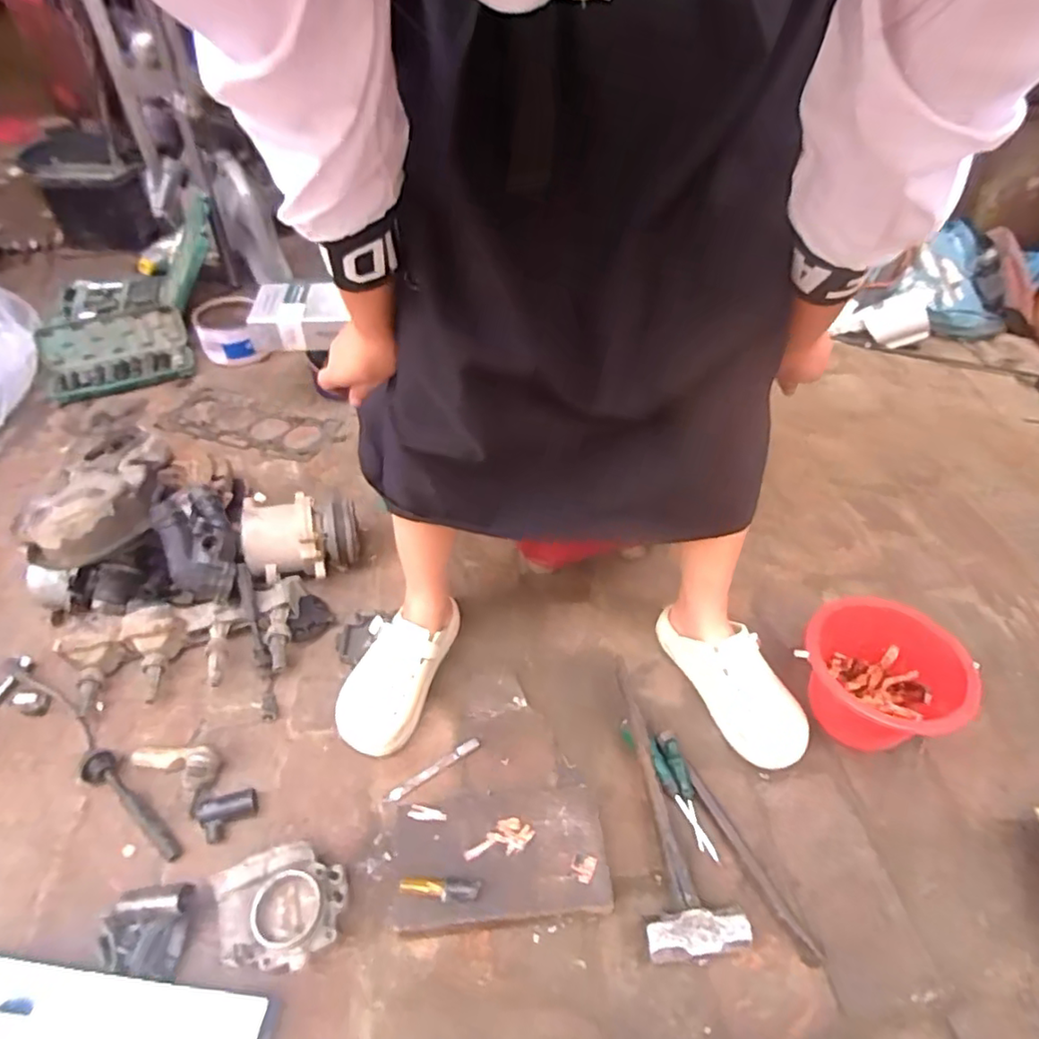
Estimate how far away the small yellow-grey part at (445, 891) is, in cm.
61.5
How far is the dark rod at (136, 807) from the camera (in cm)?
71.6
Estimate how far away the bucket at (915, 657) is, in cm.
78.7
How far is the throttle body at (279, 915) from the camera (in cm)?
63.5
